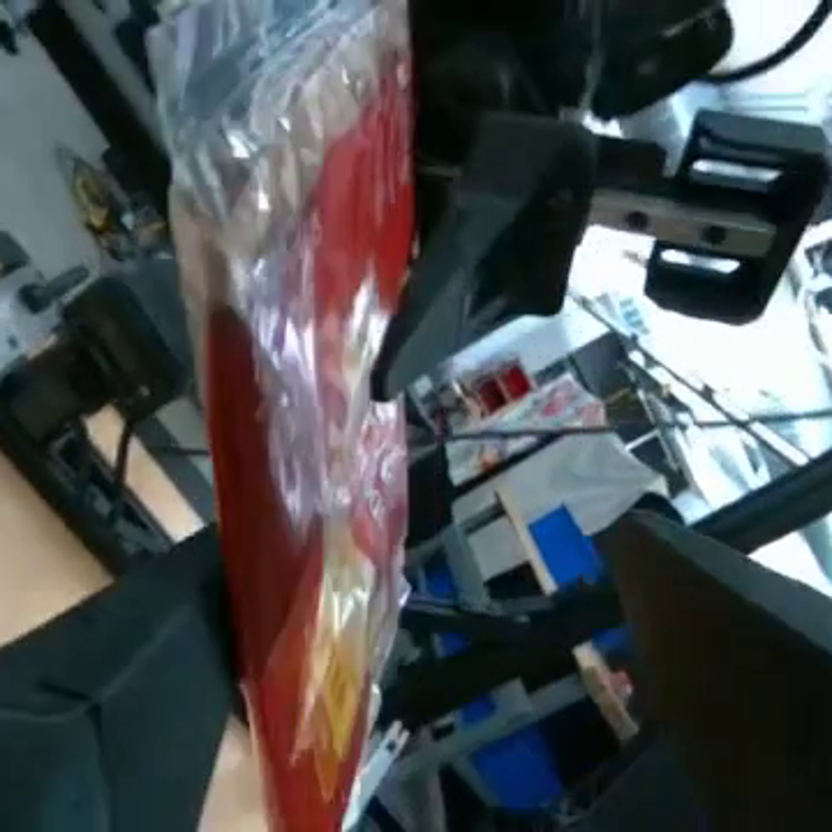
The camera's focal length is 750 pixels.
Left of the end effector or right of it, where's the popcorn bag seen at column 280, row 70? Left, no doubt.
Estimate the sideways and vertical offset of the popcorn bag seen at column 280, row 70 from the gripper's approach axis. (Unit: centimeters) It's 2.1 cm to the left and 6.5 cm up in the gripper's frame.
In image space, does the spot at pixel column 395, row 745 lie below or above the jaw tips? The spot at pixel column 395, row 745 appears below the jaw tips in the shot.
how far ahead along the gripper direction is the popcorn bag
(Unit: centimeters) It's 0.6 cm.
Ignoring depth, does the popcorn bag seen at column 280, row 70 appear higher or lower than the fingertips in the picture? In the picture, the popcorn bag seen at column 280, row 70 appears higher than the fingertips.
